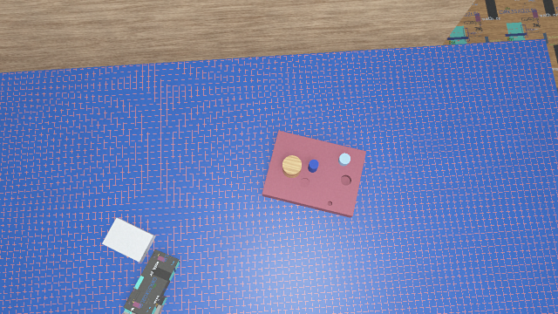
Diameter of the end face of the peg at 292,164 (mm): 34 millimeters
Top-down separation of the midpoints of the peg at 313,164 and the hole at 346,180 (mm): 65 millimeters
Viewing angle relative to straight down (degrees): 14°
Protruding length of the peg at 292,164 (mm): 35 millimeters
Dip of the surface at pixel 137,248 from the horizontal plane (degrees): 0°
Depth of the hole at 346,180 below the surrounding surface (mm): 13 millimeters
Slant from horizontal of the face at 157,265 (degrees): 16°
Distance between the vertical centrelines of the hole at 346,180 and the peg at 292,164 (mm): 101 millimeters
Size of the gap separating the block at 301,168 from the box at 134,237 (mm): 209 millimeters
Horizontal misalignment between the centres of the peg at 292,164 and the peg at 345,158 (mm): 97 millimeters
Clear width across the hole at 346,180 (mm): 19 millimeters
